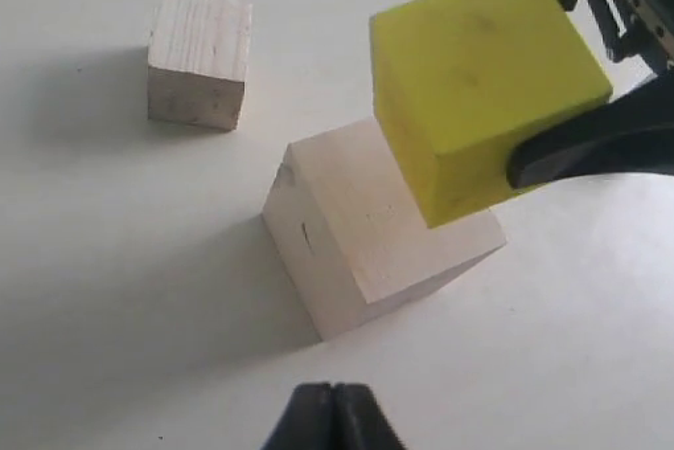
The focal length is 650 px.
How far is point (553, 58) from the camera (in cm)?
19.5
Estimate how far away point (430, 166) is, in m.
0.203
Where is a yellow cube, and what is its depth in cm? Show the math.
Position in the image: (483, 62)
Edge pixels: (385, 132), (583, 42)
Size in pixels = sqrt((583 - 385)^2 + (132 - 42)^2) = 217 px
Physical size ≈ 6.9 cm
Distance from the camera = focal length * physical size / size in pixels = 650 * 6.9 / 217 = 20.7 cm
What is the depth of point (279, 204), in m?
0.330
